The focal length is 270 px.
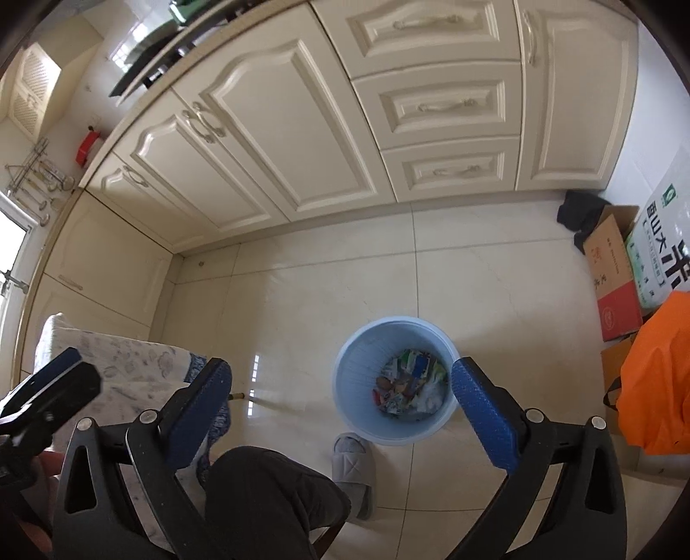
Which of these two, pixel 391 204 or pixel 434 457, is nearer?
pixel 434 457

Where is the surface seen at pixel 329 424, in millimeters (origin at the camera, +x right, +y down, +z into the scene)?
(-27, 408, 691)

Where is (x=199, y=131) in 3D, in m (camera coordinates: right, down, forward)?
(-0.383, -0.418, 0.573)

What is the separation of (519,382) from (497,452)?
675mm

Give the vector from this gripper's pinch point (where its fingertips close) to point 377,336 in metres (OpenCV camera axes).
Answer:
(0.083, 0.080, 0.433)

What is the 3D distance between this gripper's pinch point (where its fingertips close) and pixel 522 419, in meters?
0.089

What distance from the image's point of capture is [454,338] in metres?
0.668

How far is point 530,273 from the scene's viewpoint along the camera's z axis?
2.113ft

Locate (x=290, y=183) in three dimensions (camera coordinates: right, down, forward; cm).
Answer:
(-15.2, -30.9, 78.3)

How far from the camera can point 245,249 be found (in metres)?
1.113

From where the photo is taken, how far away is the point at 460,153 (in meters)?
0.603

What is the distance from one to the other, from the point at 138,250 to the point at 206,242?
1.233 feet

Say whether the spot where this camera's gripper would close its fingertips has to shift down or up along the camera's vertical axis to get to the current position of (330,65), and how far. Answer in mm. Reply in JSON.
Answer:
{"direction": "up", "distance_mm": 492}

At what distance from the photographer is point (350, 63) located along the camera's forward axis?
0.413 m

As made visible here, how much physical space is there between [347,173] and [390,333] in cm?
46.6

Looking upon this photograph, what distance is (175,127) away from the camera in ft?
1.798

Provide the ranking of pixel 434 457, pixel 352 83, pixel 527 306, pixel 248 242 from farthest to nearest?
pixel 248 242 > pixel 527 306 > pixel 434 457 > pixel 352 83

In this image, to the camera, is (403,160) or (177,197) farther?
(177,197)

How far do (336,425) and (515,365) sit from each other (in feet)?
1.725

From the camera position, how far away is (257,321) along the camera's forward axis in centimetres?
93.4

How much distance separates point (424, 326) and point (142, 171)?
1001 mm

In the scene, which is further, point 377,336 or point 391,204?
point 391,204

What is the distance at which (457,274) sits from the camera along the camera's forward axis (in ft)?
2.404

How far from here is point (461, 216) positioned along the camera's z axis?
79.6 cm

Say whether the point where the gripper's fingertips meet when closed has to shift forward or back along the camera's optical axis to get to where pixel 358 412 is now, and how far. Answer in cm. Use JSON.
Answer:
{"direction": "forward", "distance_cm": 37.6}

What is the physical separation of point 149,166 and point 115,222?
0.469 m

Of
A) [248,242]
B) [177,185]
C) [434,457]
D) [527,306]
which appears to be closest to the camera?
[434,457]
